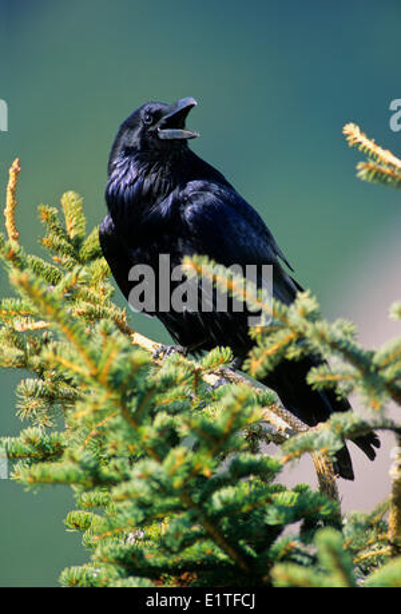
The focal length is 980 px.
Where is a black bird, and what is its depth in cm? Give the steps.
Position in the image: (201, 226)
Edge pixels: (120, 127), (353, 475)
Size in the image = √((353 - 120)² + (475 - 127)²) = 419 px
Physical size ≈ 52.0 cm
Depth = focal length × physical size / size in the image = 980 × 52.0 / 419 = 121.6 cm
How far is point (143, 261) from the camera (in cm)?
120.1
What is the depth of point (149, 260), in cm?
119.5
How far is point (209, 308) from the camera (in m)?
1.174
